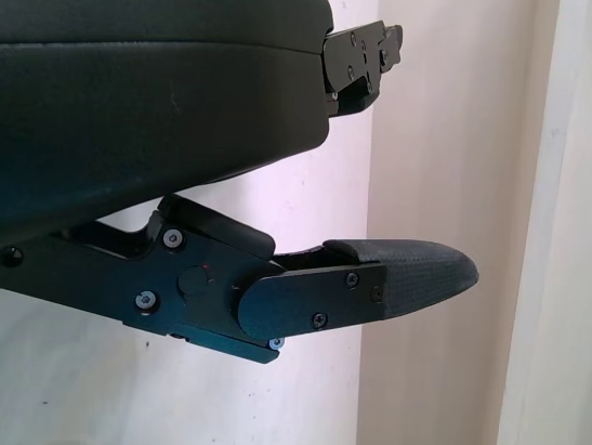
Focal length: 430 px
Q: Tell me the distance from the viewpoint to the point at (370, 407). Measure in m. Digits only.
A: 0.551
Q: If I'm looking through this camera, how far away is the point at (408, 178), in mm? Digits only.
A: 505
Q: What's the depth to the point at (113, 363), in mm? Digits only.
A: 149
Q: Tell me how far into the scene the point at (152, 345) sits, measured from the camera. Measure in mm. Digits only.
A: 167
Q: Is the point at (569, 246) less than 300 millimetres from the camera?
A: no
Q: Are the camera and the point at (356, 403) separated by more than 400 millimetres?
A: yes
